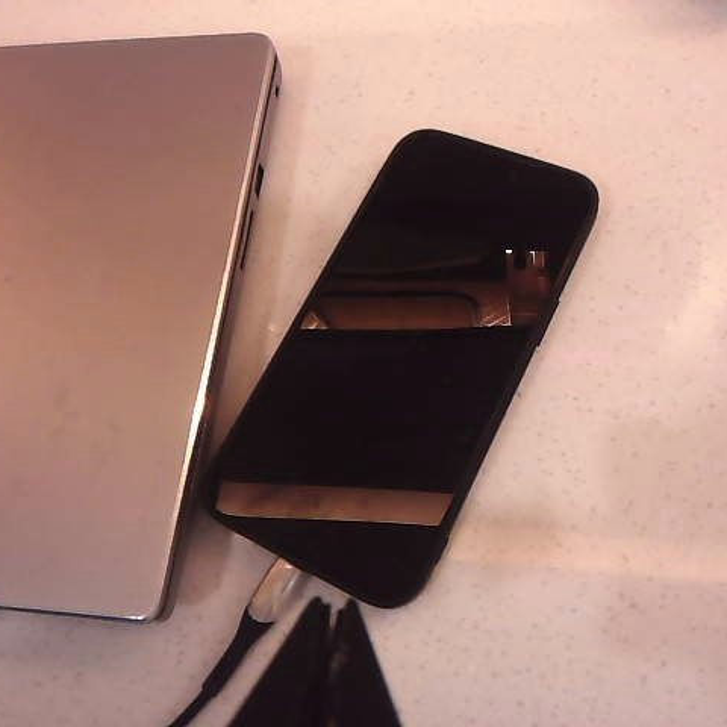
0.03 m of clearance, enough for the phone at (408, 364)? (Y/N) N
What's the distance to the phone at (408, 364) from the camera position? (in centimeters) 23.3 cm
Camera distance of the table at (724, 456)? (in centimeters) 21.6 cm
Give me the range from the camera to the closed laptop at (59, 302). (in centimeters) 24.6 cm
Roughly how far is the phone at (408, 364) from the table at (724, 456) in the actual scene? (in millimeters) 104 mm
